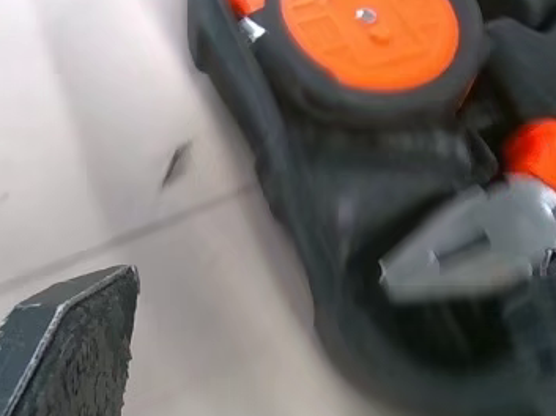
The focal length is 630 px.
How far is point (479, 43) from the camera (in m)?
0.146
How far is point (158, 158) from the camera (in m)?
0.164
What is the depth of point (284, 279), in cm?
15.6
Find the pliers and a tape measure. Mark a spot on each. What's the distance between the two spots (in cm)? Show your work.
Pliers: at (485, 241), depth ≈ 12.6 cm
Tape measure: at (363, 26), depth ≈ 14.3 cm
Offset in the image plane ≈ 5.5 cm
Depth offset = 14.3 - 12.6 = 1.7 cm
Total distance = sqrt(offset in the image plane^2 + depth offset^2) = sqrt(5.5^2 + 1.7^2) = 5.8 cm
